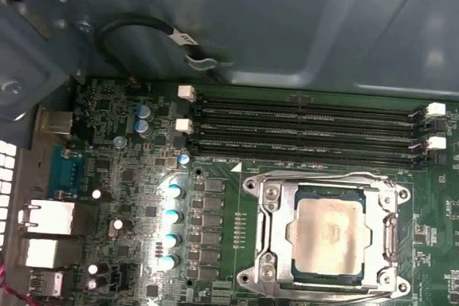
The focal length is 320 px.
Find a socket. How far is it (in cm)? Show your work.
Pixel: (319, 173)
Opposite edges: (255, 237), (395, 239)
Apparent size = √((395 − 255)² + (239 − 237)²) = 140 px
Actual size ≈ 8.2 cm
Distance from the camera = focal length × actual size / apparent size = 320 × 8.2 / 140 = 18.7 cm
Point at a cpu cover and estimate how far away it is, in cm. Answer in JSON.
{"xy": [272, 228], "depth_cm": 18.4}
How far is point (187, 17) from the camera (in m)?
0.146
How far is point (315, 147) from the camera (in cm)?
19.6
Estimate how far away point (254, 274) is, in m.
0.184
